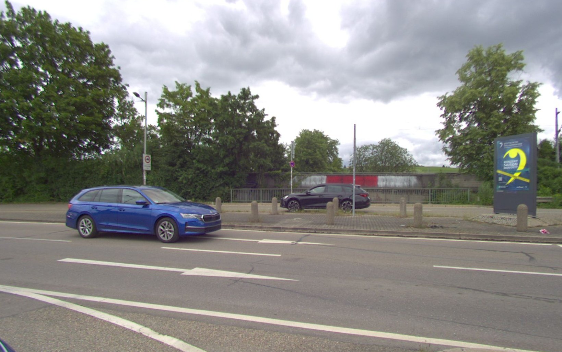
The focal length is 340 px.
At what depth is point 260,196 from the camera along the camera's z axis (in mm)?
29725

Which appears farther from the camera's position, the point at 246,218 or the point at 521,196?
the point at 246,218

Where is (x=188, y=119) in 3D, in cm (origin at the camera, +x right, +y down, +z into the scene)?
(-755, -449, 2800)

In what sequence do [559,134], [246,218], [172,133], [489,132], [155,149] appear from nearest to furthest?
[246,218] → [489,132] → [172,133] → [155,149] → [559,134]

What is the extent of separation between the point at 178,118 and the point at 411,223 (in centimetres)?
2032

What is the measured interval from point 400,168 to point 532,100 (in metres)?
31.1

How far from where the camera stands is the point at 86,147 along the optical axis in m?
34.0

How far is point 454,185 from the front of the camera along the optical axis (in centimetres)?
2336

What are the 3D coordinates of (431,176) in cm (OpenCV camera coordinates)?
(1270, 8, 2896)

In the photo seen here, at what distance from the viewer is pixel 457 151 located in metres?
24.0

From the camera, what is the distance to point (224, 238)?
30.8ft

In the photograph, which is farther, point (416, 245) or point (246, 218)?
point (246, 218)

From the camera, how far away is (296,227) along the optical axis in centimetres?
1076

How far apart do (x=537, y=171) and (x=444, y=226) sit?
3793mm

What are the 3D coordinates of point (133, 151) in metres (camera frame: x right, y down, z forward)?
(-12.55, -2.02, 29.25)

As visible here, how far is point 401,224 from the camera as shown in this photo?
11.2 m

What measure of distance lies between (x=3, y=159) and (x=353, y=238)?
35024mm

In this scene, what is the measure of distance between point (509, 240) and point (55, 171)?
105 feet

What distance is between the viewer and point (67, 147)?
95.6 feet

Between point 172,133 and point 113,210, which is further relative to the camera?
point 172,133

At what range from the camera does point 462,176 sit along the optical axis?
28051 millimetres

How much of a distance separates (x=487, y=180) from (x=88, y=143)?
33055mm

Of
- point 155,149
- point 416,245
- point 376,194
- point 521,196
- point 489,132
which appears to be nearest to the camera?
point 416,245
